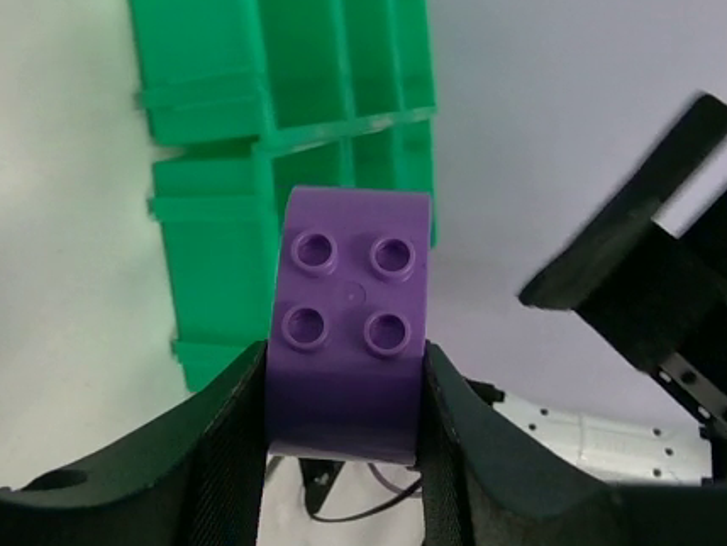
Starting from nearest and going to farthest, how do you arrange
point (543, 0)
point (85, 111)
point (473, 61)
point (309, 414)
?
1. point (309, 414)
2. point (85, 111)
3. point (543, 0)
4. point (473, 61)

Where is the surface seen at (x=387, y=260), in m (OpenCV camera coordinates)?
(0.005, -0.003, 0.136)

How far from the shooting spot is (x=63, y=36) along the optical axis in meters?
0.320

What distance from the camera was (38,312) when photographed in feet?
1.012

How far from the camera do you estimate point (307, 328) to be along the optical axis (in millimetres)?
133

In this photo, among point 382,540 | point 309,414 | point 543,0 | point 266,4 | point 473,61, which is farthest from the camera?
point 382,540

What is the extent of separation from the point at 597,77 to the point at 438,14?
183 mm

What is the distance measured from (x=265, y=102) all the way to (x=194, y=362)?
164 mm

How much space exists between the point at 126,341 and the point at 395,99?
299 millimetres

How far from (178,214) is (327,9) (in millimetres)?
166

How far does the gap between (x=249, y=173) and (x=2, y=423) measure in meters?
0.168

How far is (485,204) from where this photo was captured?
80.2 cm

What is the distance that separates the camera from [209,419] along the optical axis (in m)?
0.097

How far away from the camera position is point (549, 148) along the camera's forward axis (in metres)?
0.748

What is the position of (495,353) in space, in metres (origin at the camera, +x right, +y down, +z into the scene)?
(0.179, 0.109, 0.899)

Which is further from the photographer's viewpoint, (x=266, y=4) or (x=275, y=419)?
(x=266, y=4)

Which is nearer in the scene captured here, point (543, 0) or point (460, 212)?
point (543, 0)

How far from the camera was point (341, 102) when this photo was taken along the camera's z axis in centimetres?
43.7

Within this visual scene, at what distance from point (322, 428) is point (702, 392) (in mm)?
188

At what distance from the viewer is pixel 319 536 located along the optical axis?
62.7 centimetres

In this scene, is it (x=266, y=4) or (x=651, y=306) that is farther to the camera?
(x=266, y=4)

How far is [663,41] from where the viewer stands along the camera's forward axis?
66.3 centimetres

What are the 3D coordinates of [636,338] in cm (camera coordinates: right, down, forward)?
(10.9, 2.6, 26.3)
